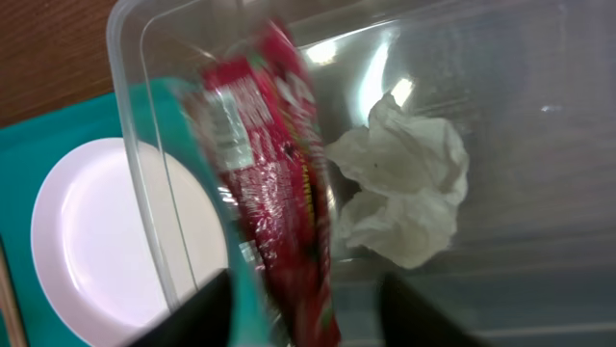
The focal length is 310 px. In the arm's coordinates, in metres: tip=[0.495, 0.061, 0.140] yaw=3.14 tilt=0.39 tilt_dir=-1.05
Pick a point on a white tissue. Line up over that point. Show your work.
White tissue: at (402, 155)
Spot straight below the gripper: (339, 211)
Gap right in the image ≈ 0.037 m
Gap up in the image ≈ 0.037 m
Image right, in the arm's axes = (cos(yaw), sin(yaw)) = (cos(3.14), sin(3.14)) = (-1.000, 0.002)
Image up, in the arm's axes = (-sin(yaw), cos(yaw)) = (-0.002, -1.000)
Move = gap right · image right + gap up · image up = 0.037 · (-1.000, 0.002) + 0.037 · (-0.002, -1.000) = (-0.037, -0.037) m
Goal = tip + move = (0.495, 0.061) + (-0.037, -0.037) = (0.458, 0.024) m
Distance to move = √((-0.037)² + (-0.037)²) = 0.052 m
Lined up before the move (within 0.02 m)? 0.052 ≥ 0.02, so no
